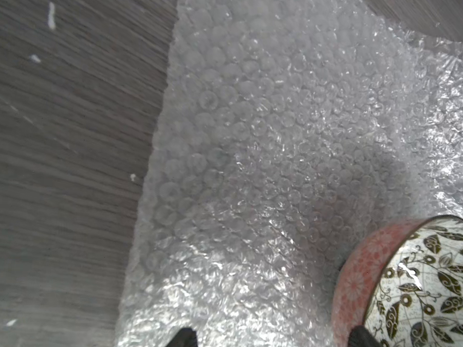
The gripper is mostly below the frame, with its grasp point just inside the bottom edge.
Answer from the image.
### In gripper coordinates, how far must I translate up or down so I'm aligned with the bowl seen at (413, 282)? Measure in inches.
Down 2.0 inches.

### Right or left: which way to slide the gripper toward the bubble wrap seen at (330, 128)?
Right.

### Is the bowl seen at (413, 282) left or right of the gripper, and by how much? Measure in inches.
Right 4.4 inches.

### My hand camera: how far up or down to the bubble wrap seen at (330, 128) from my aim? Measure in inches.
Up 2.1 inches.

